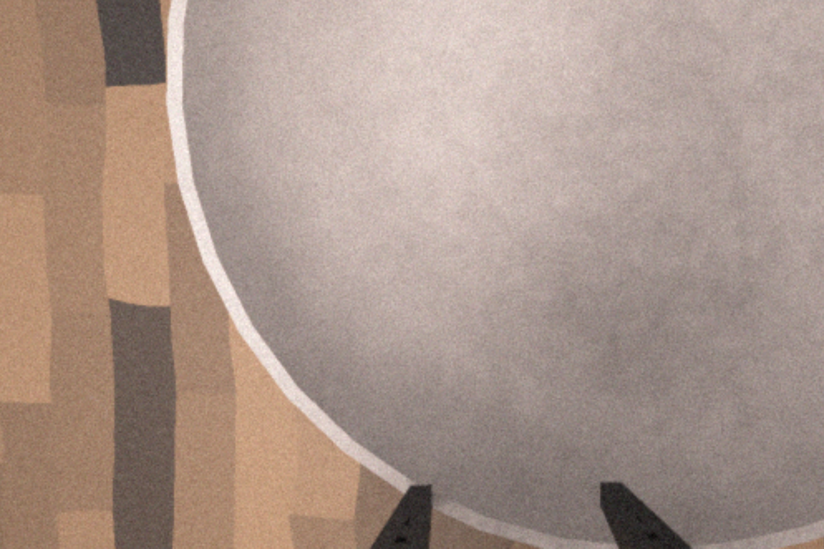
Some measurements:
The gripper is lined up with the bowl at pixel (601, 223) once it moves 2.7 cm right and 4.9 cm up.
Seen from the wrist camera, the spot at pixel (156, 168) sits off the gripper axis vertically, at 6.4 cm up.
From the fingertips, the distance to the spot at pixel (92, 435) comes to 14.2 cm.
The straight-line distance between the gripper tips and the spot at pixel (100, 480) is 14.2 cm.
